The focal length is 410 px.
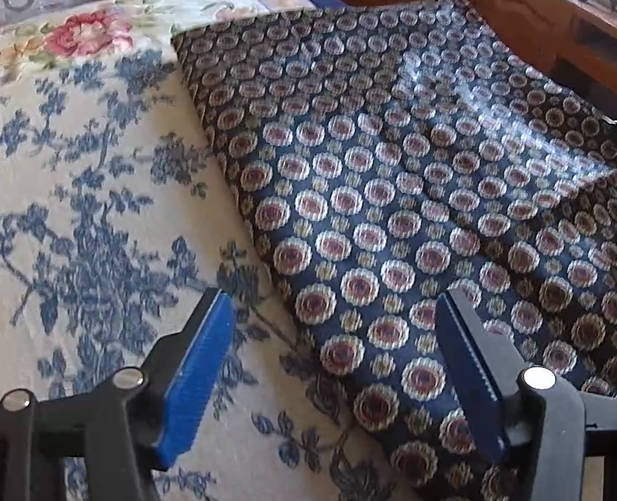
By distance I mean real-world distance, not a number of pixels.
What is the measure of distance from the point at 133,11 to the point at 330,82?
1.048 m

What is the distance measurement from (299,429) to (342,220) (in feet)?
0.303

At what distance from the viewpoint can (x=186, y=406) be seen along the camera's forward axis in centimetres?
8.0

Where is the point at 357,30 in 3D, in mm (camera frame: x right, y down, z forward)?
(37, -172, 287)

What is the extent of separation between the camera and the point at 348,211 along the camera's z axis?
7.36 inches

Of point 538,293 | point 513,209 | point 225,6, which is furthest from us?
point 225,6

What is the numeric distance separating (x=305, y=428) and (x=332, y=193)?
0.351 feet

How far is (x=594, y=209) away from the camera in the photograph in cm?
19.4

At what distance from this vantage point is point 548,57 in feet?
3.376

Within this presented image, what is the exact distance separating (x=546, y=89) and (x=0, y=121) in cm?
42.0

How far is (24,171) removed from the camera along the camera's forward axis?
0.199 meters

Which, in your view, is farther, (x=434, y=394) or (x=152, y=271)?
(x=152, y=271)

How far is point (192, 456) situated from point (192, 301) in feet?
0.214

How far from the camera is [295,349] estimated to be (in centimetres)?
15.9

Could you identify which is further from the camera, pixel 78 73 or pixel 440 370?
pixel 78 73

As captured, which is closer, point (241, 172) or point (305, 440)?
point (305, 440)

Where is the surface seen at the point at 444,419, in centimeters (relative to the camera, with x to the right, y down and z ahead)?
(4.4, 5.9, 12.6)

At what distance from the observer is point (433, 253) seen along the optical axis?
0.177 metres

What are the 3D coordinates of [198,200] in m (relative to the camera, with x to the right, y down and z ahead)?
(-0.056, -0.024, 0.202)

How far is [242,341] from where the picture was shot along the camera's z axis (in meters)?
0.159

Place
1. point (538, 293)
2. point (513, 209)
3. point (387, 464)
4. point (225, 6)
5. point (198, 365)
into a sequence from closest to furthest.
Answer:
point (198, 365), point (387, 464), point (538, 293), point (513, 209), point (225, 6)

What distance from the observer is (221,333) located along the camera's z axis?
0.349ft

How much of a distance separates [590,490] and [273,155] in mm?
215
